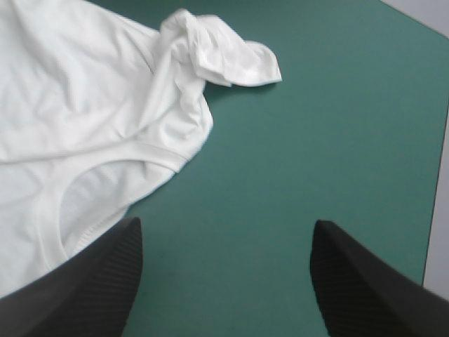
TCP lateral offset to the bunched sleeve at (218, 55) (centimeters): left: 0.8
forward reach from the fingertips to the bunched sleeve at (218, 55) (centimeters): 32.0
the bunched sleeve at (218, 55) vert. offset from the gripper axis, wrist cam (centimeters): up: 3.5
